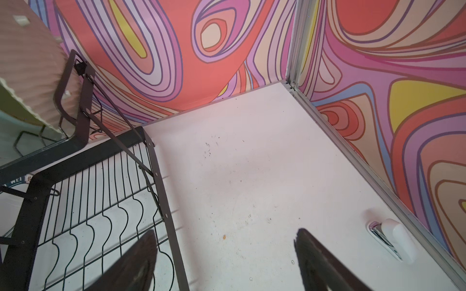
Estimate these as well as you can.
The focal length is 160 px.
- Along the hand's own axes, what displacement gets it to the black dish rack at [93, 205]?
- 297 mm left, 198 mm down, 219 mm forward
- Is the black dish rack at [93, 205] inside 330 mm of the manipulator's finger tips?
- no
